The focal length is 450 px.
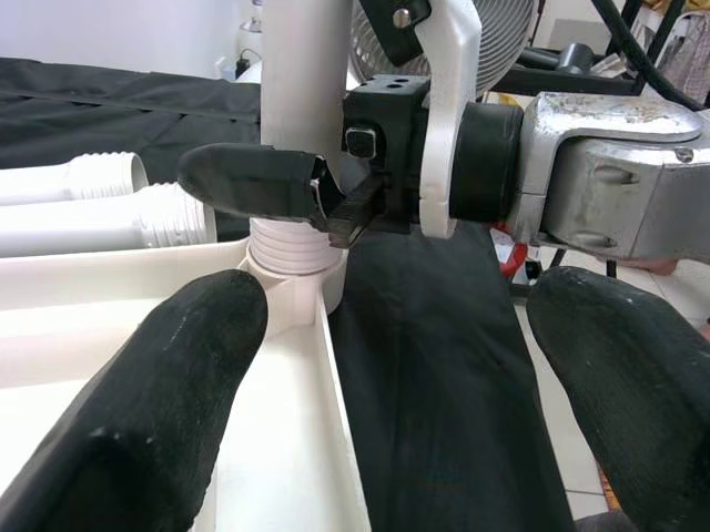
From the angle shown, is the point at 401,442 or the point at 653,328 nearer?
the point at 653,328

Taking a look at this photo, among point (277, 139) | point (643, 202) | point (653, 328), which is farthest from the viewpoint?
point (277, 139)

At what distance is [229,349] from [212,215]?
21.8cm

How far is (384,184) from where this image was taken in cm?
18.1

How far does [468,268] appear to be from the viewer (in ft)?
1.021

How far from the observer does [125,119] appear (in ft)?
1.520

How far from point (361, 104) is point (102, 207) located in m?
0.195

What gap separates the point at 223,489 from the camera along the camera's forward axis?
17.7 centimetres

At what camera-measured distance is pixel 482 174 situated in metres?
0.163

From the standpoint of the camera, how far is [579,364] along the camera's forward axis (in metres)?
0.081

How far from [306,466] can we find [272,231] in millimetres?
107

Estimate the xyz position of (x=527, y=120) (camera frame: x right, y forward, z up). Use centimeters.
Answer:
(5.9, 16.0, 5.2)

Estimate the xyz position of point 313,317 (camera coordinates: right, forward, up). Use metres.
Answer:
(-0.027, 0.244, -0.028)

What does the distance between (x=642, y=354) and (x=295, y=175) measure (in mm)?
120

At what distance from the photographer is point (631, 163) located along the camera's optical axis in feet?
0.448

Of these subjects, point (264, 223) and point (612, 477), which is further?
point (264, 223)

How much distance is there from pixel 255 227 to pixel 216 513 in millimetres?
127

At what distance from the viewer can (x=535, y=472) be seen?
0.194m

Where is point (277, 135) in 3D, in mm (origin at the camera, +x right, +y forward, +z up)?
(-36, 189, 55)

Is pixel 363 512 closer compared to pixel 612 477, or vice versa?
pixel 612 477

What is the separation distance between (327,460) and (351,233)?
9.9 cm

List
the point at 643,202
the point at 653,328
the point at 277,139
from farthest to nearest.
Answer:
the point at 277,139, the point at 643,202, the point at 653,328

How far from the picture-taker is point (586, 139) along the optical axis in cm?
14.7
